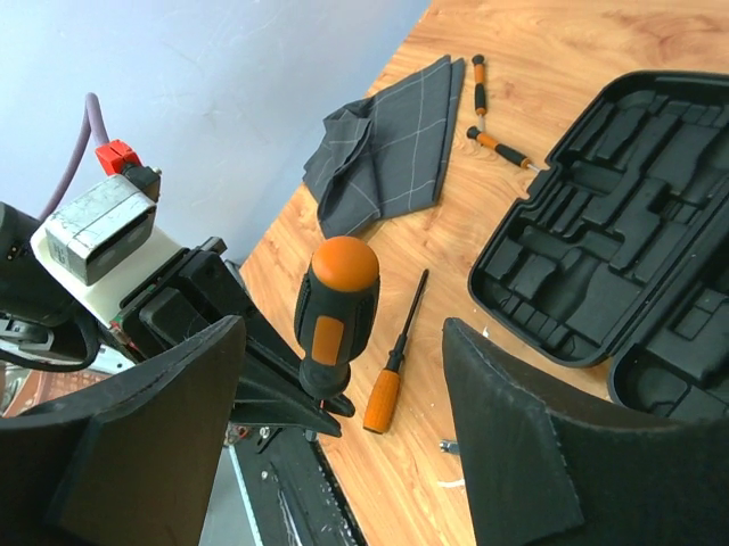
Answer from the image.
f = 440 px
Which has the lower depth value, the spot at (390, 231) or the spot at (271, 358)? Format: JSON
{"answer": "spot at (271, 358)"}
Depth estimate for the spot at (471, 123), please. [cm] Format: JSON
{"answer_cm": 55.6}
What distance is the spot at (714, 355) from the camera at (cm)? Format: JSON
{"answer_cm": 28.0}
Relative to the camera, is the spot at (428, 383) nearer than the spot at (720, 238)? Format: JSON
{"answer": false}
